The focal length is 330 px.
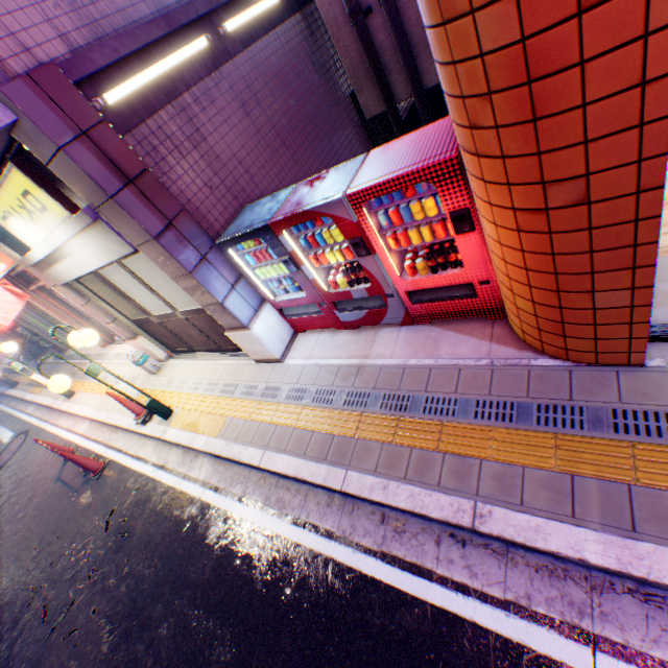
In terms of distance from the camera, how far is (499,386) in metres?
3.48

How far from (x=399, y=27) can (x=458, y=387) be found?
5643 mm

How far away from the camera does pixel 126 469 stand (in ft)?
21.1

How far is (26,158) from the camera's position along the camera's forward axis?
405cm

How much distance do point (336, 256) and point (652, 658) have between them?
4.20 m

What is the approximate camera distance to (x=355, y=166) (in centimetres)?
376

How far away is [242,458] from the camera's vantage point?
472 cm

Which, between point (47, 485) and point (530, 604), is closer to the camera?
point (530, 604)

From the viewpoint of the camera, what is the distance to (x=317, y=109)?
279 inches

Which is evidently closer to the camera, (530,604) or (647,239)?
(647,239)

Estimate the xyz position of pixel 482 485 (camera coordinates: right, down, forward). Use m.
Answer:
(1.33, 1.35, 2.98)

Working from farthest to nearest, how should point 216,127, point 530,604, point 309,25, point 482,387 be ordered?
point 309,25 → point 216,127 → point 482,387 → point 530,604

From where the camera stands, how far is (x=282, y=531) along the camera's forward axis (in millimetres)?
3930

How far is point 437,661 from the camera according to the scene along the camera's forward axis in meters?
2.57

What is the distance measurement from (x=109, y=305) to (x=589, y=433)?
8.25 m

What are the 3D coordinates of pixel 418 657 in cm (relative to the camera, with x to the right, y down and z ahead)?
(66, 256, 264)

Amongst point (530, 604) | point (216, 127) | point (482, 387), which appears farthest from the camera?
point (216, 127)

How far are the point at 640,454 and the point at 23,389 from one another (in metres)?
18.6

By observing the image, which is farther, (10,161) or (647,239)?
(10,161)

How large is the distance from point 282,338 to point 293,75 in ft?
17.1

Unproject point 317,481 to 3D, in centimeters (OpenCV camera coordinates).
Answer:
(-19, 171, 387)

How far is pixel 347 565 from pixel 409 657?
0.86 metres

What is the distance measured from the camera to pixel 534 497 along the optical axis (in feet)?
8.97
